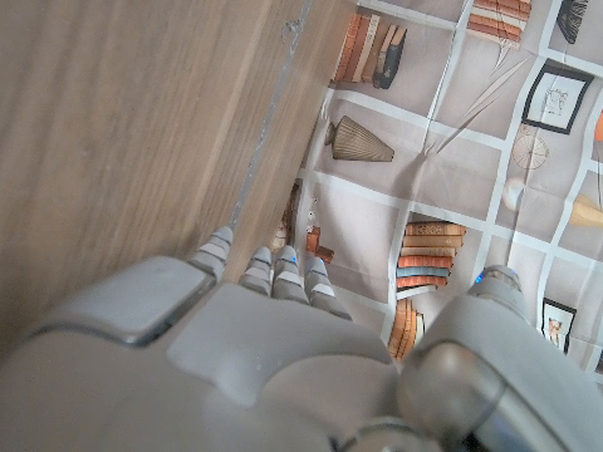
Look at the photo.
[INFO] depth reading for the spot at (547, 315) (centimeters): 49.7
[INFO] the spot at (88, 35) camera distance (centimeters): 9.4
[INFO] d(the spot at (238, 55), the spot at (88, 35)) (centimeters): 10.2
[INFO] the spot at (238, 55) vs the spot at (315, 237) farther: spot at (315, 237)
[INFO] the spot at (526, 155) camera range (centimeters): 49.6
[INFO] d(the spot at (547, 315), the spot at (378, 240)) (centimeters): 35.4
